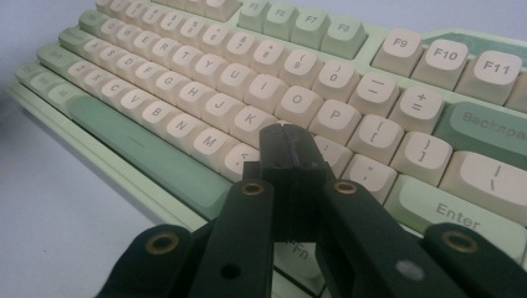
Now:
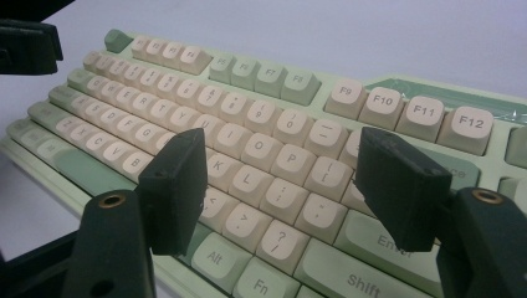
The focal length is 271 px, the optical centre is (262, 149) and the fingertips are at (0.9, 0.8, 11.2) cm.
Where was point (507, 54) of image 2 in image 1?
out of view
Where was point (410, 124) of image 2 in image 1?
[477, 83]
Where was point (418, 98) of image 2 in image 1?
[490, 53]
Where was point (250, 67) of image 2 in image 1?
[287, 13]
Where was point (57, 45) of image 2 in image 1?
out of view
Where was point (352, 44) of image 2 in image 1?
out of view
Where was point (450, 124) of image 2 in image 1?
[524, 86]
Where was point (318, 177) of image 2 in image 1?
[366, 136]
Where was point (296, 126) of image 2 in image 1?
[341, 79]
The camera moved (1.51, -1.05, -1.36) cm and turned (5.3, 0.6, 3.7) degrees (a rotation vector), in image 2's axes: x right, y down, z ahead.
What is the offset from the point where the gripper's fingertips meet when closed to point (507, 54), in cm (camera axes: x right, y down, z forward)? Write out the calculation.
Match in image 1: out of view, so can't triangulate
Estimated depth ≈ 18.4 cm
Right of the camera ≈ 16.8 cm
Down from the camera ≈ -6.6 cm
Offset = (right, down, depth) − fingertips = (16.8, -6.6, 18.4) − (0.9, 0.8, 11.2) = (15.9, -7.4, 7.2) cm
Would the fingertips close on that exact spot? no
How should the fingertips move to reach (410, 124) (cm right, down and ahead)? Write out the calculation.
Match in image 1: (477, 83)
Lens distortion: small
Without the rotation = (477, 83) rotated by (-5.3, -0.6, -3.7) degrees = (464, 96)
Parallax in x = 464 − 410 = 54 px
Pixels from centre = 464 − 262 = 202 px
Depth = (focal length × move right − pixels from centre × move ahead) ÷ parallax = (271 × 1.51 − 202 × (-1.36)) ÷ 54 = (409.21 − (-274.72)) ÷ 54 = 683.93 ÷ 54 = 12.7 cm
Right of the camera = (x − centre x) × depth ÷ focal length = (410 − 262) × 12.7 ÷ 271 = 6.9 cm
Down from the camera = (y − centre y) × depth ÷ focal length = (124 − 149) × 12.7 ÷ 271 = -1.2 cm
Offset = (right, down, depth) − fingertips = (6.9, -1.2, 12.7) − (0.9, 0.8, 11.2) = (6.0, -2.0, 1.5) cm
Would the fingertips close on that exact spot? no
